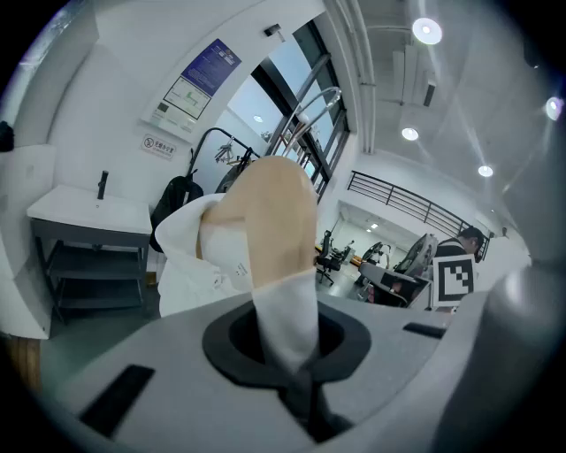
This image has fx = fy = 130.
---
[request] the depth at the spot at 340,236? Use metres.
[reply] 5.61 metres
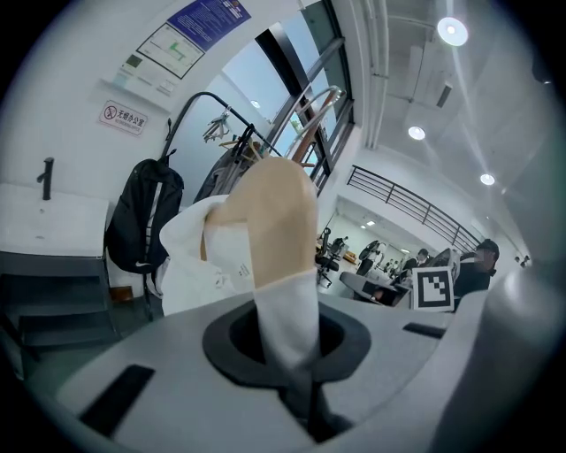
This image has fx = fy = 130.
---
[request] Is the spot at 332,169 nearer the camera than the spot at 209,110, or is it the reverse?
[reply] The spot at 209,110
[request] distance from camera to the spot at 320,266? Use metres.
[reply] 3.02 metres
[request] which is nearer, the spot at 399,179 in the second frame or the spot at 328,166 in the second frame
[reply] The spot at 328,166 in the second frame
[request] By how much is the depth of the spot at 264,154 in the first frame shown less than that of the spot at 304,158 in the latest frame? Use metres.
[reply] 0.42 metres
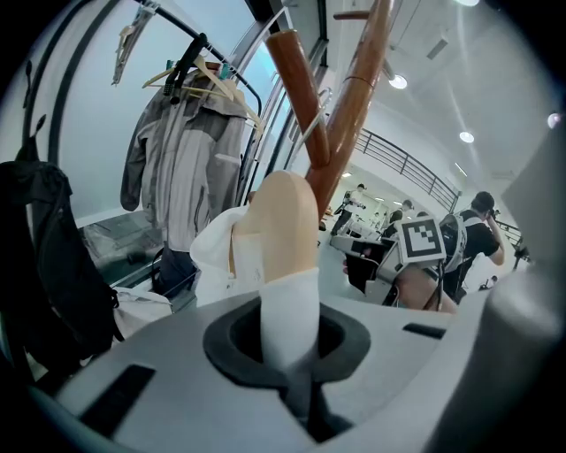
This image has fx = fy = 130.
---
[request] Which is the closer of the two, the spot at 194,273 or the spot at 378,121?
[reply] The spot at 194,273
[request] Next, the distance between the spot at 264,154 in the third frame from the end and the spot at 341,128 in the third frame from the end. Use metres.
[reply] 3.36 metres
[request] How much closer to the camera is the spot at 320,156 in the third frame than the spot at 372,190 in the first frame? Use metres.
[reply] 4.24 metres
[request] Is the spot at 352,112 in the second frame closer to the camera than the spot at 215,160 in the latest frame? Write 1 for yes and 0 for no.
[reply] 0
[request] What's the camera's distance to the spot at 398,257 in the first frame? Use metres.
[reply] 4.34 metres
